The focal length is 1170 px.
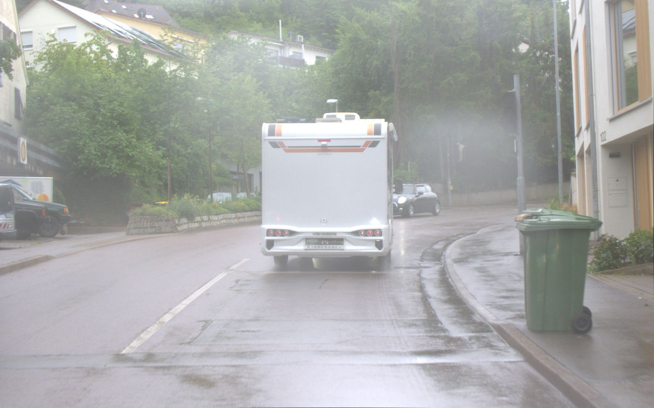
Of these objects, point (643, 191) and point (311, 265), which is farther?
point (643, 191)

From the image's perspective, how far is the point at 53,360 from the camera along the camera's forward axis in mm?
10069

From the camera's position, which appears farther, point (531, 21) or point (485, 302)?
point (531, 21)

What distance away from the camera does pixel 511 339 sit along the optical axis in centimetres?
1107

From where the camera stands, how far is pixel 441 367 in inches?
381

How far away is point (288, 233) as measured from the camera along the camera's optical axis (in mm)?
19938

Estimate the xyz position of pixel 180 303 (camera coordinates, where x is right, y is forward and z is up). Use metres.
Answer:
(-1.87, 15.08, -1.33)

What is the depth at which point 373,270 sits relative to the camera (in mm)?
19830

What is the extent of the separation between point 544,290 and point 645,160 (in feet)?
43.7

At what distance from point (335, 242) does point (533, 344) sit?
960 cm

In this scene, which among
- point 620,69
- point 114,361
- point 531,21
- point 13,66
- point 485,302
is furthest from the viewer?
point 531,21

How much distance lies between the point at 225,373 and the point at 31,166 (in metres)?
40.4

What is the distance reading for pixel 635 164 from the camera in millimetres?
23716

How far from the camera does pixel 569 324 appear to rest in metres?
10.7

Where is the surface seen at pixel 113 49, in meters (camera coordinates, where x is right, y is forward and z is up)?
(-13.11, 72.51, 9.30)

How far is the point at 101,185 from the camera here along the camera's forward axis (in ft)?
188

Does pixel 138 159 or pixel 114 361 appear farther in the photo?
pixel 138 159

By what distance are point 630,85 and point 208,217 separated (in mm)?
17994

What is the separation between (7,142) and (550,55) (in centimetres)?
3635

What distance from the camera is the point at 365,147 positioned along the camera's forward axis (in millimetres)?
19841

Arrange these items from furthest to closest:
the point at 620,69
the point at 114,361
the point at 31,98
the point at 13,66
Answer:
the point at 31,98 > the point at 620,69 > the point at 13,66 > the point at 114,361

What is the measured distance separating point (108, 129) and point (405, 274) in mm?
38591

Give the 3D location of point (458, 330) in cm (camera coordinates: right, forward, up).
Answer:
(136, 1181, -131)
